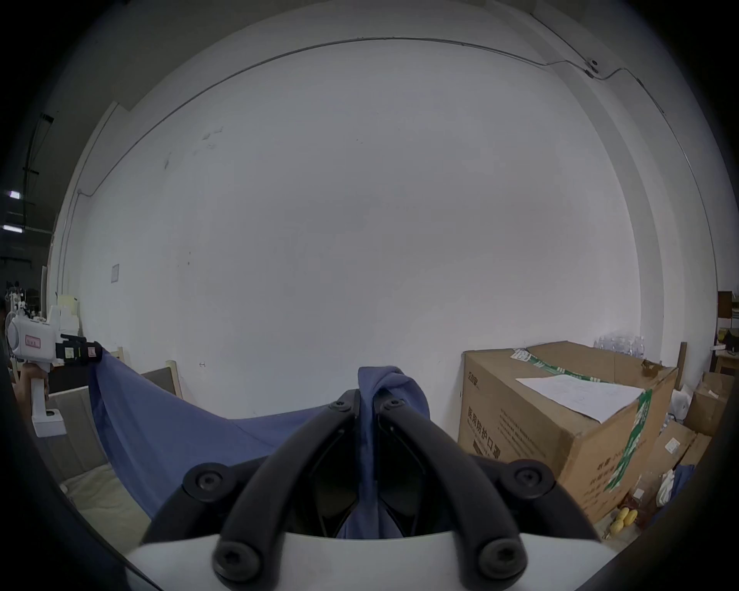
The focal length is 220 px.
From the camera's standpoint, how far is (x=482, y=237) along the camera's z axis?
786mm

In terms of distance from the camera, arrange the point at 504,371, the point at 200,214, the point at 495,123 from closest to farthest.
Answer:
the point at 504,371, the point at 495,123, the point at 200,214

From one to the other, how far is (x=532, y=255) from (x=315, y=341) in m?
0.988

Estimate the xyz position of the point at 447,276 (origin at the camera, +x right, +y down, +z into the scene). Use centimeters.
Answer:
(29.9, -7.5, 80.2)

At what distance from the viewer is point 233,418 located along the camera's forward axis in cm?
88.4

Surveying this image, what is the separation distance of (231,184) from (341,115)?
26.82 inches

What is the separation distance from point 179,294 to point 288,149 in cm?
98.7

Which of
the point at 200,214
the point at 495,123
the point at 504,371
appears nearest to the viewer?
the point at 504,371

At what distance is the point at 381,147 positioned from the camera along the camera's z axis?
2.748ft

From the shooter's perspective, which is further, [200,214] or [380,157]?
[200,214]

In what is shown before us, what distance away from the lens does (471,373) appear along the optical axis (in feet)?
2.297

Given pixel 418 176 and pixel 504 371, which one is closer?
pixel 504 371

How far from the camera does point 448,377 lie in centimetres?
79.5

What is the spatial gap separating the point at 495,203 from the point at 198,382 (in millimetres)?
1731

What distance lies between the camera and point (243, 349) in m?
0.884

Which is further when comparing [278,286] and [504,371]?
[278,286]

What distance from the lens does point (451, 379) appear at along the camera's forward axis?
2.602 ft

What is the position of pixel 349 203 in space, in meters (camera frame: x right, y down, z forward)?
(-0.083, -0.380, 0.848)

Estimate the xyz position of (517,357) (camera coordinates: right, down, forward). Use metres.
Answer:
(0.520, 0.215, 0.639)

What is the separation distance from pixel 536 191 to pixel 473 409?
0.984 metres

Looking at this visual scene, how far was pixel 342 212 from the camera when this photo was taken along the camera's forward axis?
850 millimetres

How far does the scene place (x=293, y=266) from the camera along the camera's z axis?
0.866 meters

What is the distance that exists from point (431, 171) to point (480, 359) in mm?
772
